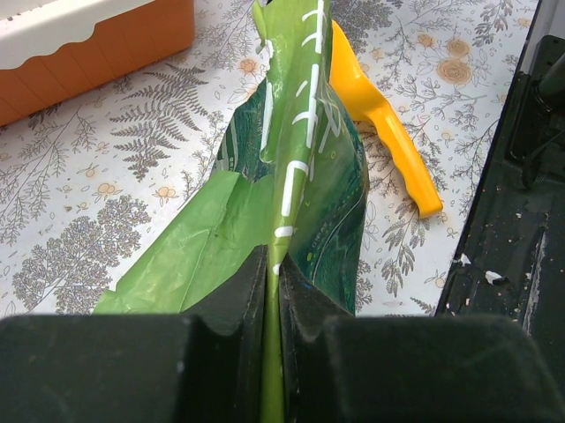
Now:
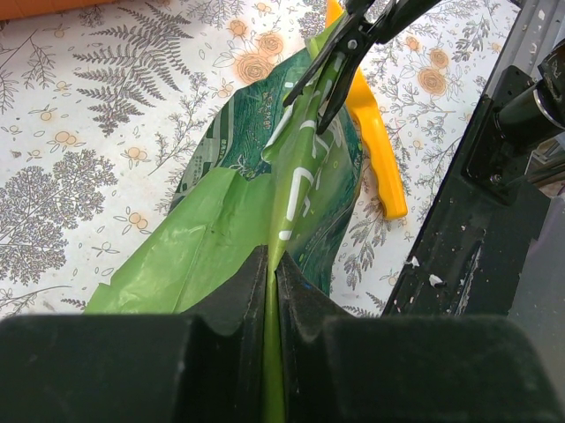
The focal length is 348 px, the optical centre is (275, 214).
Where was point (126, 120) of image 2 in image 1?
[155, 164]
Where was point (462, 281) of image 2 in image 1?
[528, 275]
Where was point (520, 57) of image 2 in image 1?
[556, 25]
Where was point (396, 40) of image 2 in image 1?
[407, 40]
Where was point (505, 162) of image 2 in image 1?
[556, 136]
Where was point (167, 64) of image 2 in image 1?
[187, 110]
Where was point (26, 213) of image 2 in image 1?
[77, 258]
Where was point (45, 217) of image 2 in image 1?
[92, 259]
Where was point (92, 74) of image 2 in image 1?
[125, 131]
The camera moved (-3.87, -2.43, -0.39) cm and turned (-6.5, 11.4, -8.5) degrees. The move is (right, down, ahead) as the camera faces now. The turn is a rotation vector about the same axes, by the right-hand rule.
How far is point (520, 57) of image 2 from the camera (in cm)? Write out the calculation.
In image 1: (556, 25)
Lens distortion: small
Corrected for the turn = (556, 25) rotated by (6.5, -11.4, 8.5) degrees = (493, 37)
Parallax in x = 493 - 520 = -27 px
Pixels from centre = 493 - 275 = 218 px
Depth = (focal length * move right - pixels from centre * move ahead) / parallax = (348 * (-3.87) - 218 * (-0.39)) / (-27) = (-1346.76 - (-85.02)) / (-27) = -1261.74 / (-27) = 46.7 cm
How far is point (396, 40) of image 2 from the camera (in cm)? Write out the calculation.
In image 1: (407, 40)
Lens distortion: small
Corrected for the turn = (407, 40) rotated by (6.5, -11.4, 8.5) degrees = (365, 17)
Parallax in x = 365 - 396 = -31 px
Pixels from centre = 365 - 275 = 90 px
Depth = (focal length * move right - pixels from centre * move ahead) / parallax = (348 * (-3.87) - 90 * (-0.39)) / (-31) = (-1346.76 - (-35.1)) / (-31) = -1311.66 / (-31) = 42.3 cm
